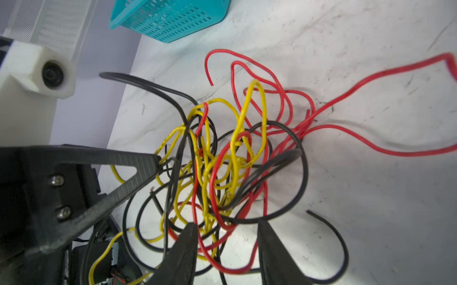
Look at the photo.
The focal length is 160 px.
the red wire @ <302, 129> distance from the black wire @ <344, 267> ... 102 millimeters.
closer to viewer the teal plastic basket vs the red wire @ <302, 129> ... The red wire.
